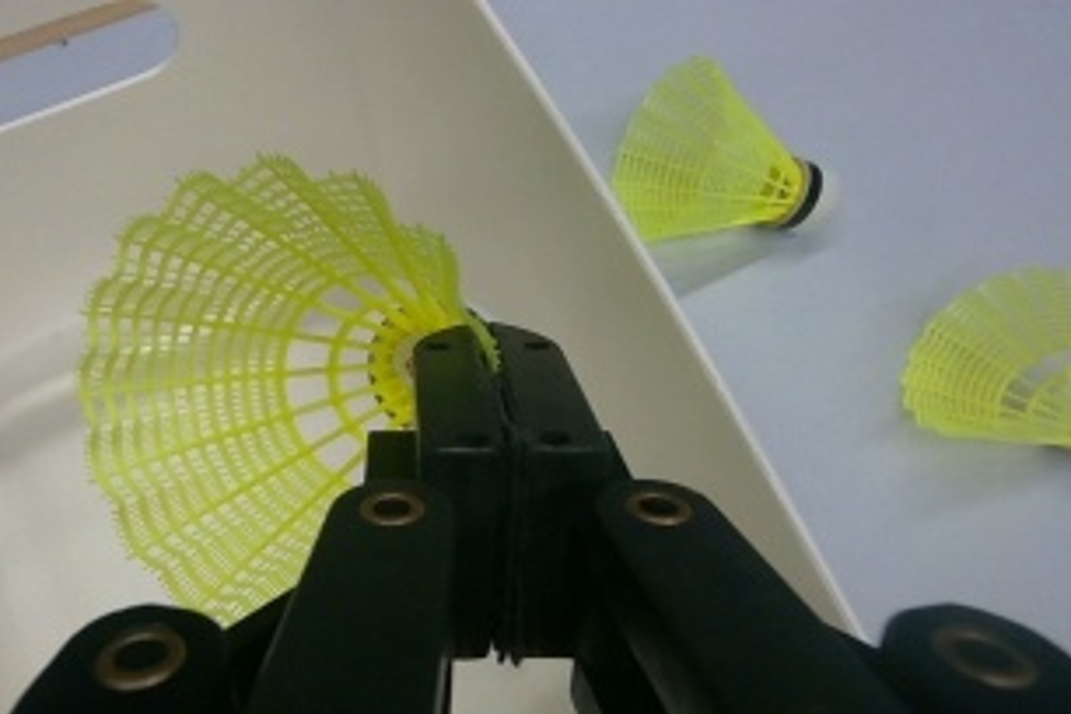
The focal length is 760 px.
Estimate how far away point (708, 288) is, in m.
0.293
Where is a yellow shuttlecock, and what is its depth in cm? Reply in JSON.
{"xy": [1013, 369], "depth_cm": 27.1}
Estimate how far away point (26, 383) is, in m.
0.257
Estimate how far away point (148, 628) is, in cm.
6.4
